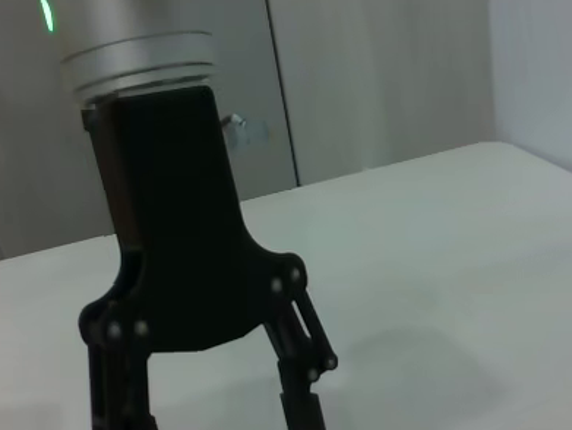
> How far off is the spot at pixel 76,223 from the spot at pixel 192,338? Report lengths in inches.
about 62.2 inches
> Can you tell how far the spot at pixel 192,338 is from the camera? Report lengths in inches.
about 12.5 inches
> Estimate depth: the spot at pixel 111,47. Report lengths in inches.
about 11.9 inches
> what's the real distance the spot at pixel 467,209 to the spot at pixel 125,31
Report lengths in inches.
about 18.5 inches
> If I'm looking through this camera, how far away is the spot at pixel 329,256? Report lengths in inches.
about 26.5 inches
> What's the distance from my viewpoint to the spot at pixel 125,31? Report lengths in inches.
about 11.9 inches
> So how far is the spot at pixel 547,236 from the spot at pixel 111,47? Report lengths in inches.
about 17.4 inches
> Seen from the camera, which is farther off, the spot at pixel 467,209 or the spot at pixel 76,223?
the spot at pixel 76,223
